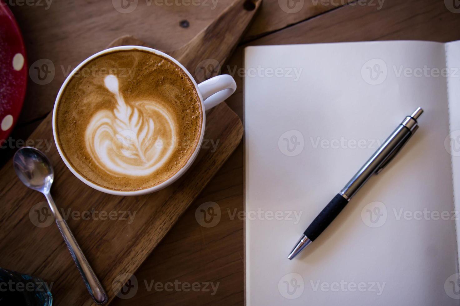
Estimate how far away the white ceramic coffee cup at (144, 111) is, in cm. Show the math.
Opposite edges: (57, 93), (233, 93)
Real size across the line of sight ≈ 11.1 cm
Size in the image = 233 − 57 = 176 px
Focal length ≈ 510 px
Depth = focal length × real size / size in the image = 510 × 11.1 / 176 = 32.2 cm
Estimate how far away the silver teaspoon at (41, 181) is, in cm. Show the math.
Opposite edges: (19, 148), (107, 296)
Real size across the line of sight ≈ 11.8 cm
Size in the image = √((107 − 19)² + (296 − 148)²) = 172 px
Depth = focal length × real size / size in the image = 510 × 11.8 / 172 = 35.0 cm
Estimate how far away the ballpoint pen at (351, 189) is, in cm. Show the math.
Opposite edges: (423, 110), (289, 260)
Real size across the line of sight ≈ 14.1 cm
Size in the image = √((423 − 289)² + (260 − 110)²) = 201 px
Depth = focal length × real size / size in the image = 510 × 14.1 / 201 = 35.8 cm
